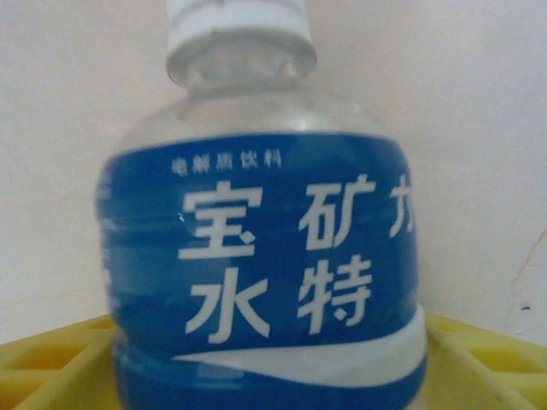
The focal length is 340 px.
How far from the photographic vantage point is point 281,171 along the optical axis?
59 mm

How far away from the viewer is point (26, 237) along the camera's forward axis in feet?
0.38

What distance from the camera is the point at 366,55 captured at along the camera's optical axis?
10.1 centimetres

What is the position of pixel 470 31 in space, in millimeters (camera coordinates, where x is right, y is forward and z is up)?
(58, 98, 51)

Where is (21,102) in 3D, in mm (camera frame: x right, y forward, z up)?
(-84, 112, 35)

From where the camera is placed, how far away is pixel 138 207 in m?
0.06

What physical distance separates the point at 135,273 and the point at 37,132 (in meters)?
0.08

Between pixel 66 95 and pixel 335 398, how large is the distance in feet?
0.39

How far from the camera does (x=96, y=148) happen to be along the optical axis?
0.11m

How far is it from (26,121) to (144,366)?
0.10 metres

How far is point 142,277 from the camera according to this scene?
0.06 metres

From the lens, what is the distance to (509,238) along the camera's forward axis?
10.0 centimetres

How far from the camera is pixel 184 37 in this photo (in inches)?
3.06

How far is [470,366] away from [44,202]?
129 millimetres

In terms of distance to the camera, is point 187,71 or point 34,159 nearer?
point 187,71

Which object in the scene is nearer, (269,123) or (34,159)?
(269,123)

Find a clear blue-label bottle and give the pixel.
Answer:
(256,256)

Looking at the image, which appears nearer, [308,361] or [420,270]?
[308,361]
